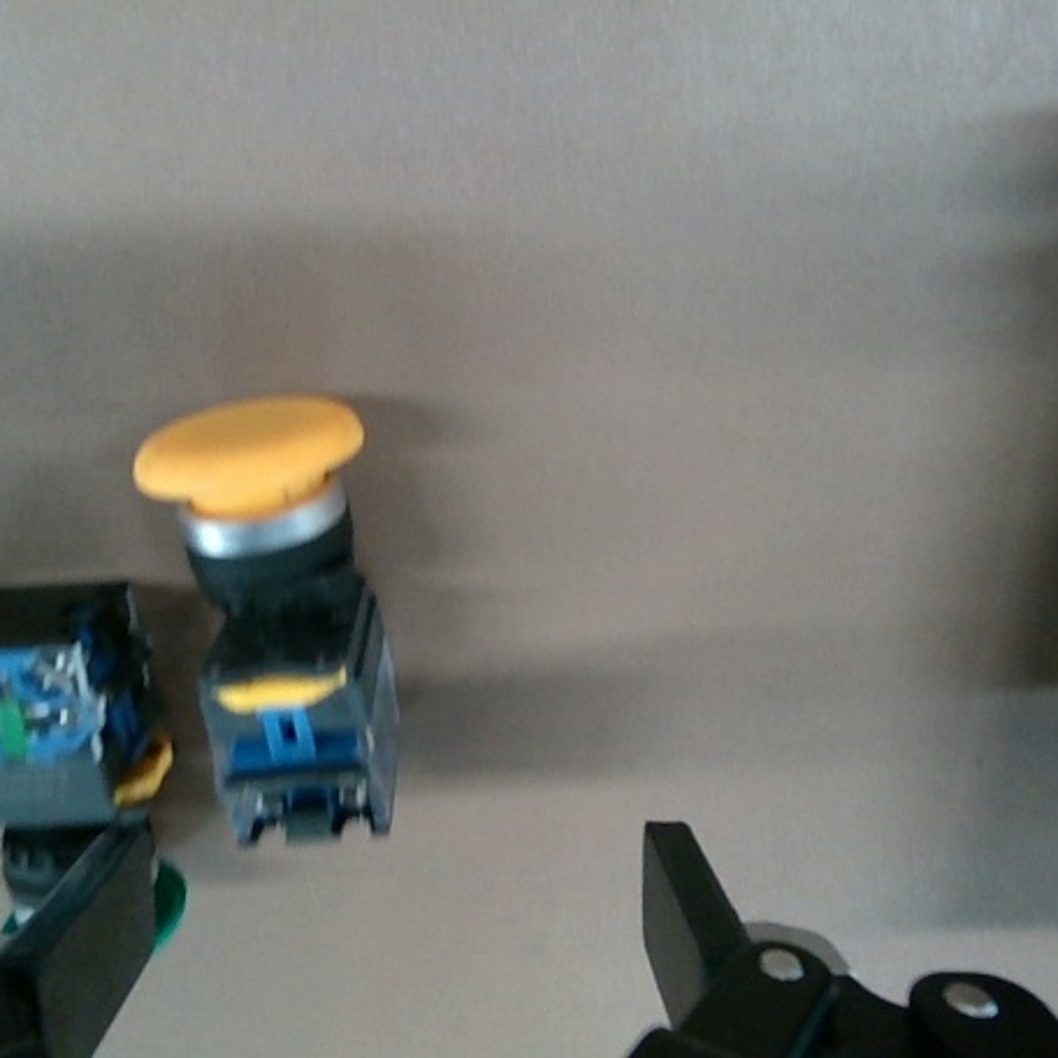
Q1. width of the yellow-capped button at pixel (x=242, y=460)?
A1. Around 35 millimeters, I'd say.

